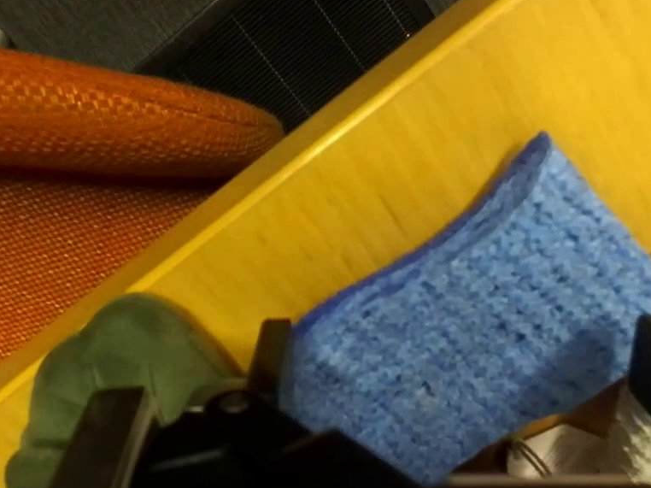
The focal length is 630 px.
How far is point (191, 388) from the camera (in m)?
0.165
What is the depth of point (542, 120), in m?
0.163
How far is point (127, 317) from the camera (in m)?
0.168
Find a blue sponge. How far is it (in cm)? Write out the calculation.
Position in the image: (461, 348)
Edge pixels: (408, 254), (535, 418)
Span in pixels = sqrt((535 - 408)^2 + (418 - 254)^2) = 207 px
Physical span: about 5.7 cm
Distance = focal length * physical span / span in pixels = 630 * 5.7 / 207 = 17.3 cm
